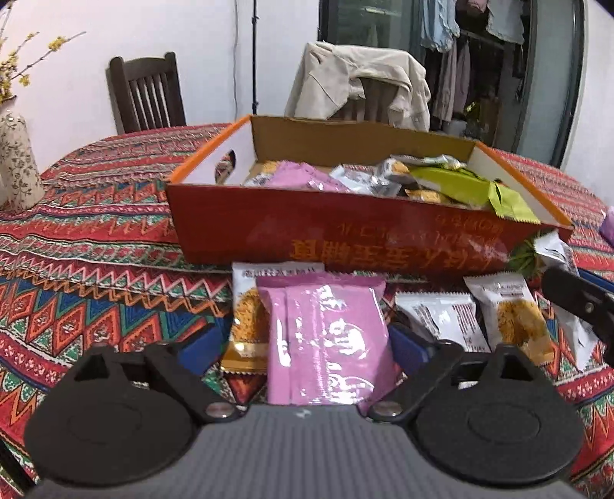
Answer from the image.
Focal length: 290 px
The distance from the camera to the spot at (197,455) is 42 mm.
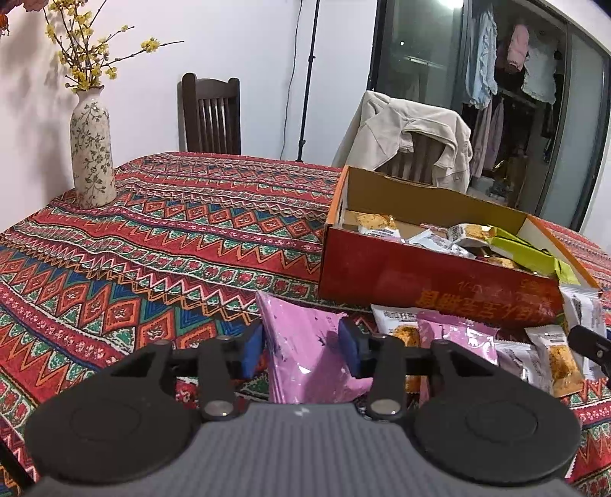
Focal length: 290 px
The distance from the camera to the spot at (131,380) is 63 mm.
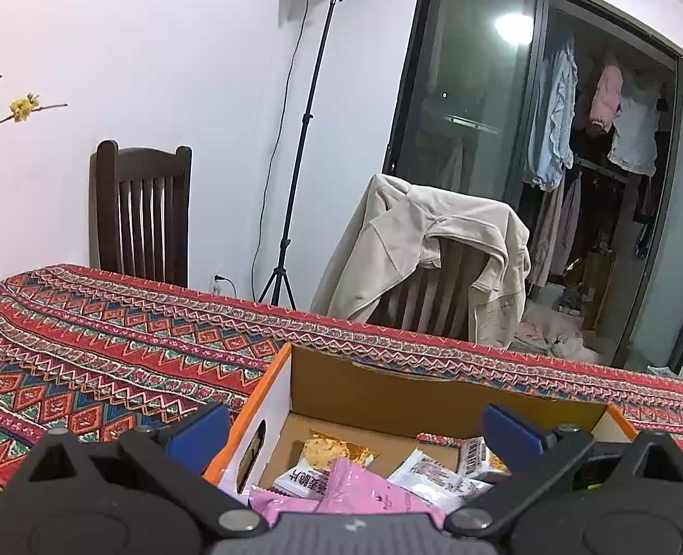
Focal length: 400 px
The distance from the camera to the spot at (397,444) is 333 mm.
